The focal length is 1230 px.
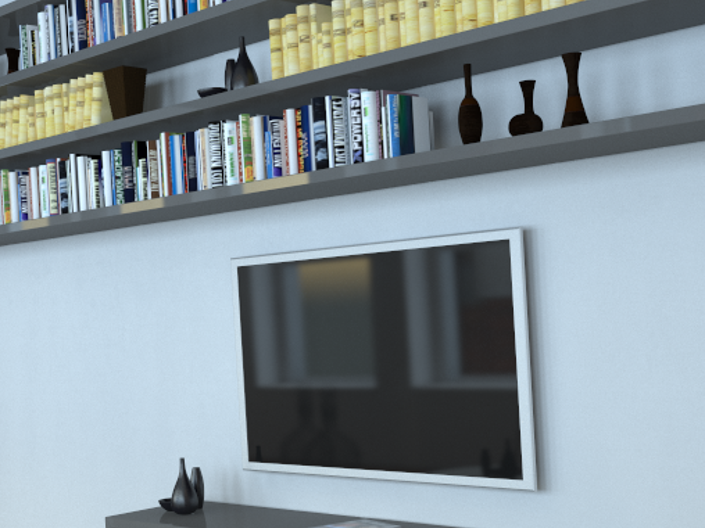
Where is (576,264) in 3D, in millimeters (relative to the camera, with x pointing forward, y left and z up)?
(3746, -665, -2)

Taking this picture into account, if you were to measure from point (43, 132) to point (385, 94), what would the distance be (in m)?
1.82

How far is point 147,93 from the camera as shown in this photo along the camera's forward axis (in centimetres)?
507

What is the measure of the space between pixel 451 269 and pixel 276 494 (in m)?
1.21

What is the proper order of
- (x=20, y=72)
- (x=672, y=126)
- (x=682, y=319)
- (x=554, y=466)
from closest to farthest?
(x=672, y=126) < (x=682, y=319) < (x=554, y=466) < (x=20, y=72)

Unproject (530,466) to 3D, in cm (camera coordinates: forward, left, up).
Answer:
(378, -54, -62)

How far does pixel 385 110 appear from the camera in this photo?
377 centimetres

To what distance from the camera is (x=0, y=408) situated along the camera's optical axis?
19.2 feet

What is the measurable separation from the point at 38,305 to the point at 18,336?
226 millimetres

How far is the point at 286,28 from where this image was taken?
4090mm

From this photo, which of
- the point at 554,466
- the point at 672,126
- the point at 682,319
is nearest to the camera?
the point at 672,126

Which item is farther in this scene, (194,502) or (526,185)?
(194,502)

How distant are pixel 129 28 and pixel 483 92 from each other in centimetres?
143

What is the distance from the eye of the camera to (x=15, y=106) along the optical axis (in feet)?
16.8

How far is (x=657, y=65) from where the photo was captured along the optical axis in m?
3.57

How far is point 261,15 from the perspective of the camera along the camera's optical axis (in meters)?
4.24

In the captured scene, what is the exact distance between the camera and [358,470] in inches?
167

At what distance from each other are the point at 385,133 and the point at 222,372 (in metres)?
1.44

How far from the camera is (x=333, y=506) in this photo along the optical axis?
441 cm

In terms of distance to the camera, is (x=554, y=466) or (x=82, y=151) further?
(x=82, y=151)

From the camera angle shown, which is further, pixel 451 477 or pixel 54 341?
pixel 54 341

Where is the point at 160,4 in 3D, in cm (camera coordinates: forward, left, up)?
(446, 70, 94)

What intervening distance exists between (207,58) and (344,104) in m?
1.12
